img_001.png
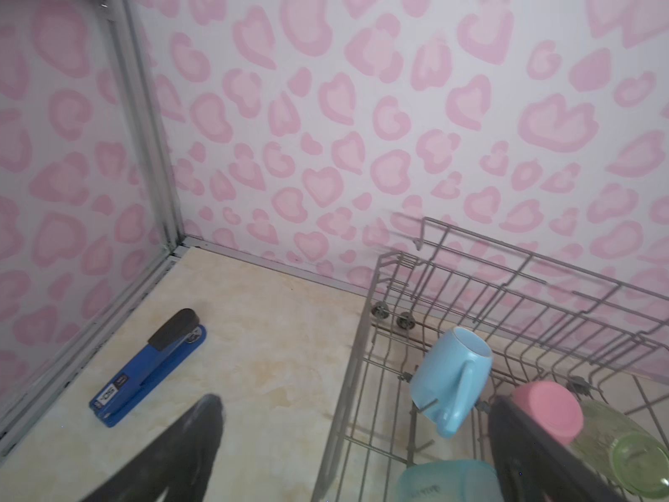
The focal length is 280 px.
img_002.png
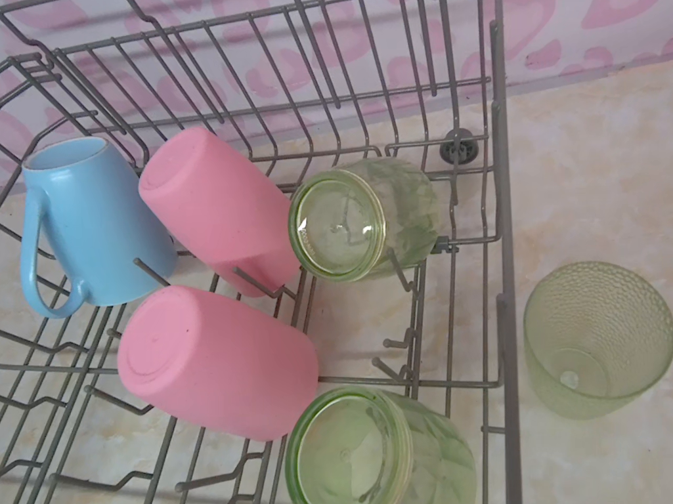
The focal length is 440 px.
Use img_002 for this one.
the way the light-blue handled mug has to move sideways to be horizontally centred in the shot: right.
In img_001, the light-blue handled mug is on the right.
